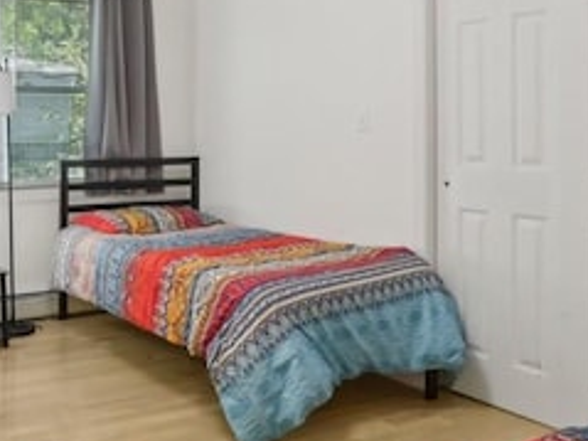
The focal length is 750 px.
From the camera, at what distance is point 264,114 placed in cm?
464

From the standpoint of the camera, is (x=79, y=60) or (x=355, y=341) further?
(x=79, y=60)

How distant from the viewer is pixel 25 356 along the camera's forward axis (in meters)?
3.90

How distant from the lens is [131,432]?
306 cm

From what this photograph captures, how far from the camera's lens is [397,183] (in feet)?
12.7

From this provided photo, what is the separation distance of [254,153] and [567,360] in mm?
2112

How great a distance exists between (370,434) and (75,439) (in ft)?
3.86

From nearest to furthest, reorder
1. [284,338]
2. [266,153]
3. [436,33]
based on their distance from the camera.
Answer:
[284,338], [436,33], [266,153]

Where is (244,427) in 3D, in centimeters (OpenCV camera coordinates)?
(-21, 76, 292)

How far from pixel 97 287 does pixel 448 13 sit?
7.38 ft

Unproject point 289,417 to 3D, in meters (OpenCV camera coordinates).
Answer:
(-0.05, 0.72, 2.95)

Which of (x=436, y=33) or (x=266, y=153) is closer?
(x=436, y=33)

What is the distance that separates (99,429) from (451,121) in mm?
2084

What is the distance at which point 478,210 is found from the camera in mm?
3640

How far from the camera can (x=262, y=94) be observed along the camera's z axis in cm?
465

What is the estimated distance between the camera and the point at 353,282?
334 centimetres

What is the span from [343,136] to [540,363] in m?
1.40

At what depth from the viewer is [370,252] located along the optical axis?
3728 mm

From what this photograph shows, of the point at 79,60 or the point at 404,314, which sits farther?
the point at 79,60

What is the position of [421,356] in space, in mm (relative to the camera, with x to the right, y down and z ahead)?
(503, 561, 3509)

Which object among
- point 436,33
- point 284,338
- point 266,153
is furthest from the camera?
point 266,153

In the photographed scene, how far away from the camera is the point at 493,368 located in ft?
12.0

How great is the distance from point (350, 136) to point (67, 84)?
6.12ft
